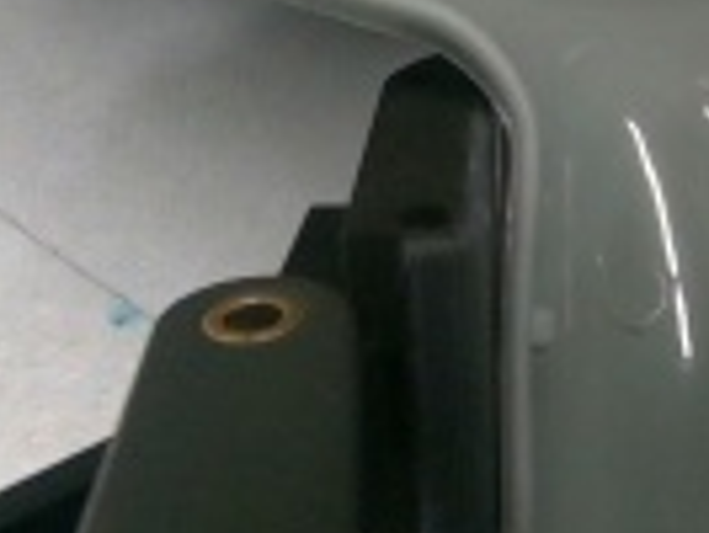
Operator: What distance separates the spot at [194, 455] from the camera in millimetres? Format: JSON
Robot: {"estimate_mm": 69}
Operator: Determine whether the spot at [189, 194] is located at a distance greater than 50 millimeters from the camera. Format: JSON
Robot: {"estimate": true}
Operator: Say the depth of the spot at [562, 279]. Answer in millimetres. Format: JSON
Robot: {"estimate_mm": 92}
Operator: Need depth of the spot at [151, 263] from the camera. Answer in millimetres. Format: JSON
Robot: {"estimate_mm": 124}
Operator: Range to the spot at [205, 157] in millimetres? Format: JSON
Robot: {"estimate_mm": 126}
